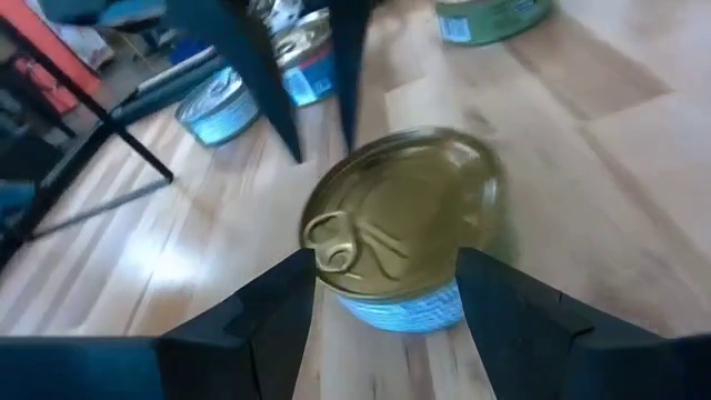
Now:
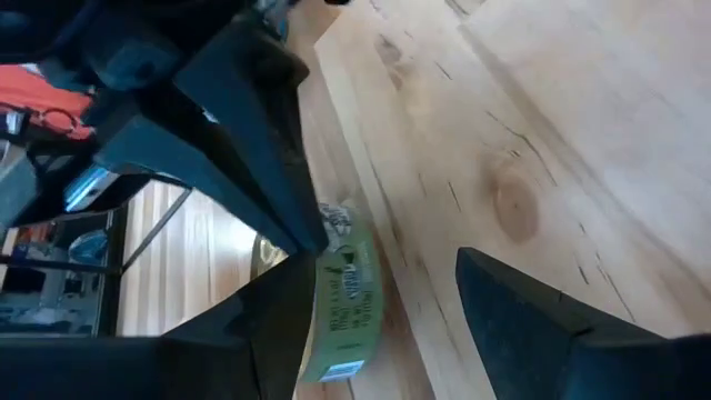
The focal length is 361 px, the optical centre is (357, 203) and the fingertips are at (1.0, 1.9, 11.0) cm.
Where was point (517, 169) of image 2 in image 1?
[646, 295]
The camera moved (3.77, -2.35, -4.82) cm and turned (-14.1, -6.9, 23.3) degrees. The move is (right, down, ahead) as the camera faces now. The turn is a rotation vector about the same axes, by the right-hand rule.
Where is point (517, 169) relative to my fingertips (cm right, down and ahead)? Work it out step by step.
In image 1: (646, 295)
Lens distortion: small
Corrected for the turn = (646, 295) rotated by (14.1, 6.9, -23.3) degrees = (724, 67)
Disparity in x = 724 - 517 = 207 px
Pixels from centre = 724 - 357 = 367 px
Depth = (focal length * move right - pixels from centre * move ahead) / disparity = (361 * 3.77 - 367 * (-4.82)) / 207 = (1360.97 - (-1768.94)) / 207 = 3129.91 / 207 = 15.1 cm
Right of the camera = (x - centre x) * depth / focal length = (517 - 357) * 15.1 / 361 = 6.7 cm
Down from the camera = (y - centre y) * depth / focal length = (169 - 203) * 15.1 / 361 = -1.4 cm
From the fingertips = (right, down, depth) - fingertips = (6.7, -1.4, 15.1) - (1.0, 1.9, 11.0) = (5.7, -3.3, 4.1) cm
Between the fingers? no
